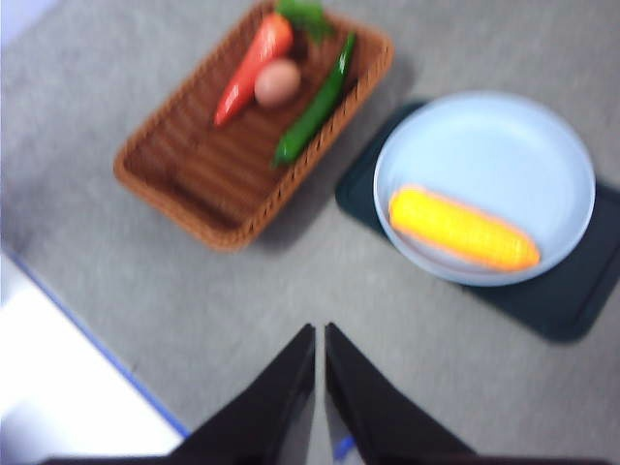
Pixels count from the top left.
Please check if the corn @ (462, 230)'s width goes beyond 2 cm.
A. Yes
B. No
A
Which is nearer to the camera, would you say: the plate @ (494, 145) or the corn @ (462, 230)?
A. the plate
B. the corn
B
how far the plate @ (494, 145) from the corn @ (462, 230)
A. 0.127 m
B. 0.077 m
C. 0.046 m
A
